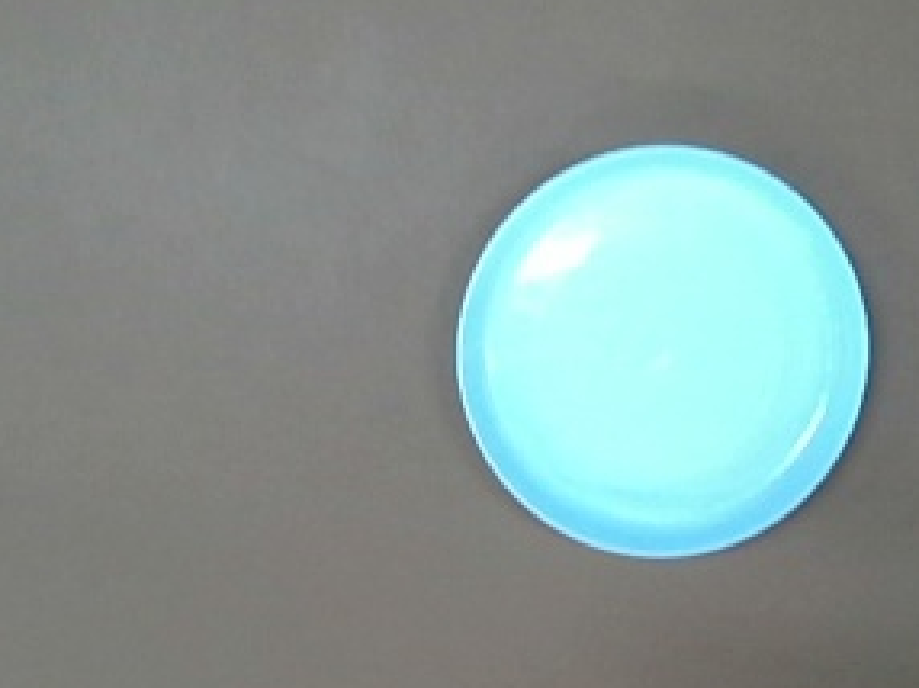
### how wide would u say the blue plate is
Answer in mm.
188

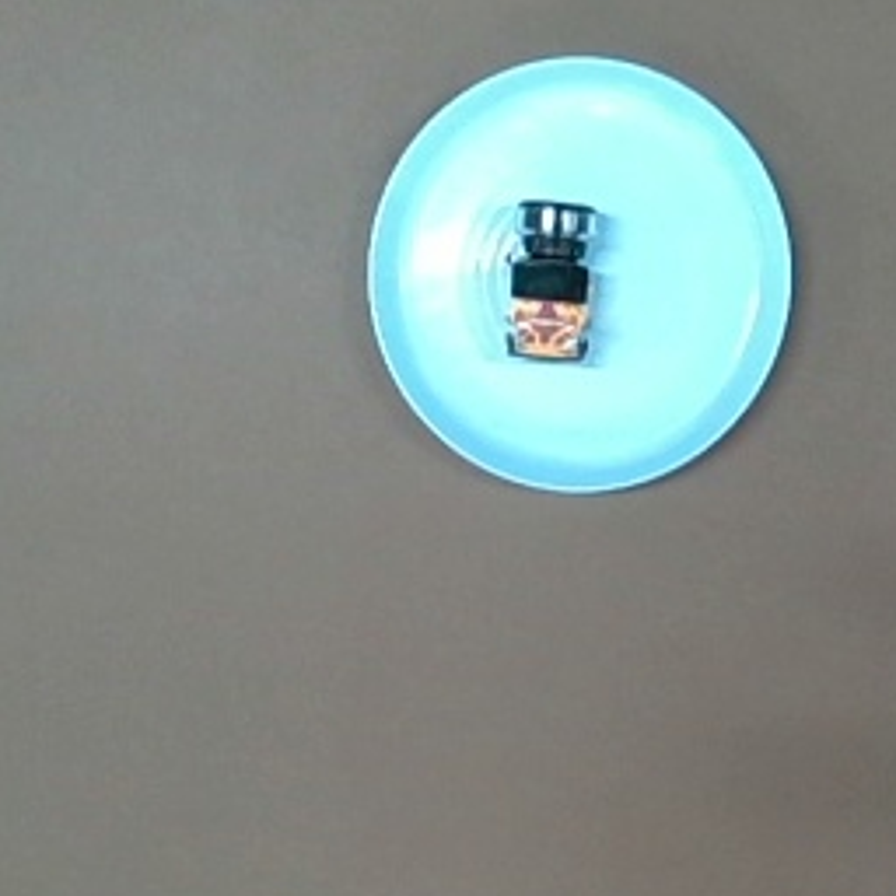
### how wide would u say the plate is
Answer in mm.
187

